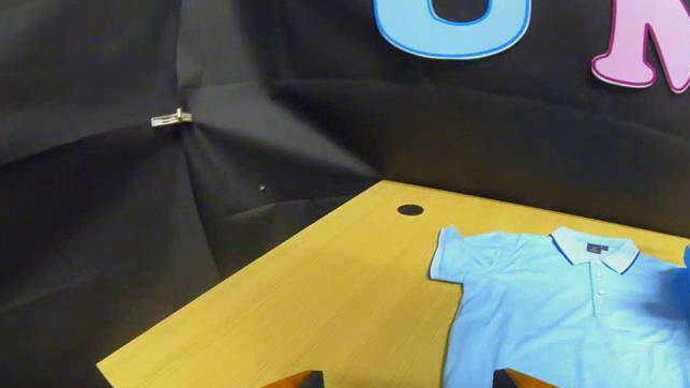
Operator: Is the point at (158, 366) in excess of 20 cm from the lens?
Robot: yes
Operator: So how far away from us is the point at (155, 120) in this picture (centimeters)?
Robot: about 65.3 cm
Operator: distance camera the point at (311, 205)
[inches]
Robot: about 33.5 in
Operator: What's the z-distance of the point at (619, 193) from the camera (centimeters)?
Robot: about 50.8 cm
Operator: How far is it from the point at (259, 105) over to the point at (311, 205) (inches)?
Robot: about 11.9 in
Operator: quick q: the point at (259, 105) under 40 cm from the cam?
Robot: no
